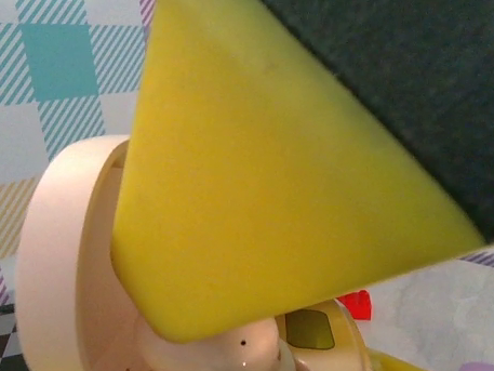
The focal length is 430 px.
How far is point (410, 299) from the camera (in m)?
0.529
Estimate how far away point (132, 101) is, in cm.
61.9
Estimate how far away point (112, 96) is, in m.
0.592
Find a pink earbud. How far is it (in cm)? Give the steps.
Position in the image: (237, 362)
Endpoints: (144, 361), (293, 363)
Span in pixels = √((293 − 144)² + (363 − 361)²) = 149 px
Physical span ≈ 2.2 cm
Depth = focal length × physical span ÷ span in pixels = 430 × 2.2 ÷ 149 = 6.3 cm
